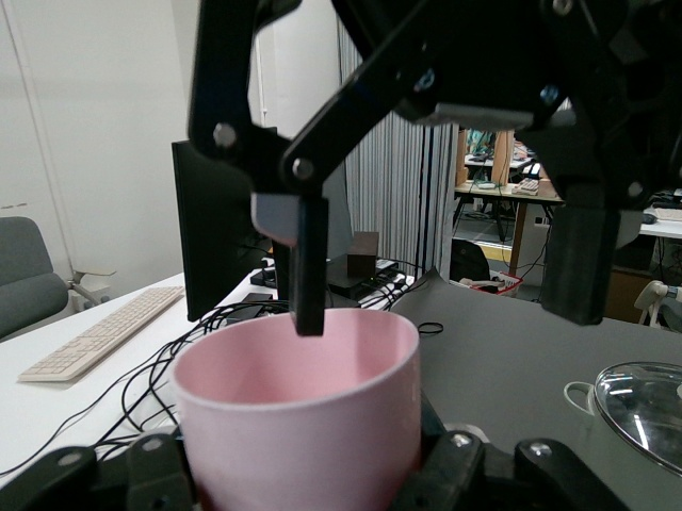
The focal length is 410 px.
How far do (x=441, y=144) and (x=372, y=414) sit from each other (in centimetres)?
118.6

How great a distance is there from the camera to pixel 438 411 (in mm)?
728

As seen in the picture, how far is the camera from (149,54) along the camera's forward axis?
223.1 cm

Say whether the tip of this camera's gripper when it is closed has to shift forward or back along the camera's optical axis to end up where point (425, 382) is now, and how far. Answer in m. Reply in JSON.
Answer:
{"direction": "forward", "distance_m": 0.640}

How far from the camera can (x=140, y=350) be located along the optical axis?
36.63 inches

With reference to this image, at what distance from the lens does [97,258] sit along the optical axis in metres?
2.186

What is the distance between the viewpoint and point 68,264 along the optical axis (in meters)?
2.080

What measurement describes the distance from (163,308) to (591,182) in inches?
45.11

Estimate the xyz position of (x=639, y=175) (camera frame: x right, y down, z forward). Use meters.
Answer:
(0.099, -0.029, 0.138)

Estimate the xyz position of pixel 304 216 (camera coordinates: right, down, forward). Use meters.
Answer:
(-0.011, -0.012, 0.113)

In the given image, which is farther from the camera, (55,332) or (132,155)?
(132,155)

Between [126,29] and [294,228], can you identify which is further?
[126,29]

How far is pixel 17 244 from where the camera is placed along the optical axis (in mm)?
1632

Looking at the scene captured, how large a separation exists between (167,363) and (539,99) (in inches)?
35.49

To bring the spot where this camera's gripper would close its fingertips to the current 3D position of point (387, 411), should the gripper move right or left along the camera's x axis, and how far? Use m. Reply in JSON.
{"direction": "right", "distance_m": 0.020}

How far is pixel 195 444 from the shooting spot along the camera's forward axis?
0.327 ft

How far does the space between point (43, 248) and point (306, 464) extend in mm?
2053

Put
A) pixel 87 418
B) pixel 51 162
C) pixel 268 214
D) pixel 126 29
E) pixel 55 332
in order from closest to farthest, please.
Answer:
pixel 268 214 < pixel 87 418 < pixel 55 332 < pixel 51 162 < pixel 126 29

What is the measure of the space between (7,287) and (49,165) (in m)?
0.654

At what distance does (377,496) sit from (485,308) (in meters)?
1.060

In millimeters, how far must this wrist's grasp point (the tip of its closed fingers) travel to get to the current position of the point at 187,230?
602

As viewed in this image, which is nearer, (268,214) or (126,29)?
(268,214)

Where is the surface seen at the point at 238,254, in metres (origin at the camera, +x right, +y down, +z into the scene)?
(-0.232, -0.011, 0.902)

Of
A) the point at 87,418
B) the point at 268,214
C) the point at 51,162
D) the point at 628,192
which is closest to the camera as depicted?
the point at 268,214

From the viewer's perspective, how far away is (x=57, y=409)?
750mm

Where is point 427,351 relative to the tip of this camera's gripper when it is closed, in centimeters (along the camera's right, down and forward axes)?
(19.3, 13.9, 74.0)

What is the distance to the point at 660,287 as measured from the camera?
1660 millimetres
